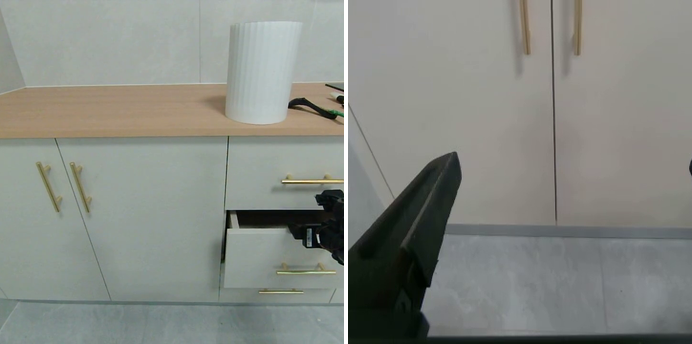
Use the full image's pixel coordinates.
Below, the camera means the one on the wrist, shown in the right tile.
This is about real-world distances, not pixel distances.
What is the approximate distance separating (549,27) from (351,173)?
515 millimetres

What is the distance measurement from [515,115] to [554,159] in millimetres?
130

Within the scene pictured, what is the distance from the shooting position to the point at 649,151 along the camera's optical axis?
62.7 cm

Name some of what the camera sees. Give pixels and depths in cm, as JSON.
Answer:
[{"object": "cupboard doors", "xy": [651, 97], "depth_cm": 55.0}]

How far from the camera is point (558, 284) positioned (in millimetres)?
796

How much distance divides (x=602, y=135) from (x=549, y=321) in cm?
45.8

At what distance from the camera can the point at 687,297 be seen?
2.378ft

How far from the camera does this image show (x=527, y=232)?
0.904 m

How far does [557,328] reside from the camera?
719 millimetres

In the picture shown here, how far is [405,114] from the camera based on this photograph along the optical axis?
645 mm

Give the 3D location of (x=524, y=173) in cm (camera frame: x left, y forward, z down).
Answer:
(-1.4, 70.8, 0.3)

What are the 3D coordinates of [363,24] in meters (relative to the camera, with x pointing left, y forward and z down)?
(0.254, 0.543, -0.243)

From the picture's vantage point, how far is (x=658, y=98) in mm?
550

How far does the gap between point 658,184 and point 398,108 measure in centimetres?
57.0

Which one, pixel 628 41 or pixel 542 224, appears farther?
pixel 542 224

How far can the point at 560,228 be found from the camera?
0.872 m

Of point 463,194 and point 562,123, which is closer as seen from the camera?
point 562,123

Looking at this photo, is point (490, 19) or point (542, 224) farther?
point (542, 224)
